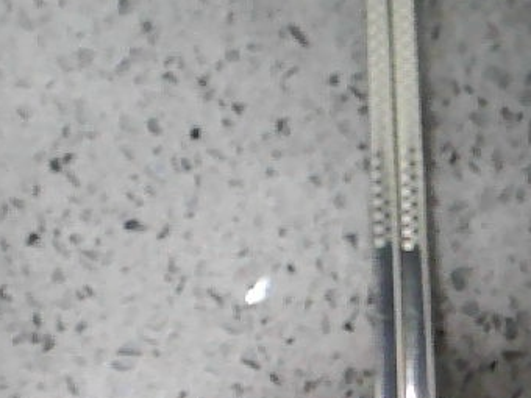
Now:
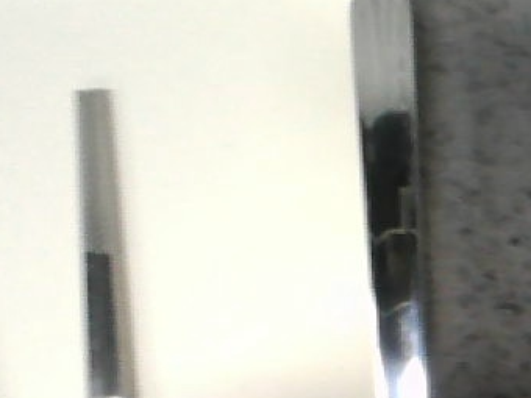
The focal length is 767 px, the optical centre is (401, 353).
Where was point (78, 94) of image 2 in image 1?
out of view
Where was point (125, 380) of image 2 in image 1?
out of view
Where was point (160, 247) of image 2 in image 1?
out of view
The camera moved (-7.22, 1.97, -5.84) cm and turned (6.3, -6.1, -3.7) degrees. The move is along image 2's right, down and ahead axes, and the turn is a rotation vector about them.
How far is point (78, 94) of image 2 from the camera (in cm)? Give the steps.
Same point in image 1: out of view, so can't triangulate
Estimated depth ≈ 19.5 cm
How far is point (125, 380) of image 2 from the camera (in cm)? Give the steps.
Same point in image 1: out of view, so can't triangulate
Estimated depth ≈ 19.5 cm
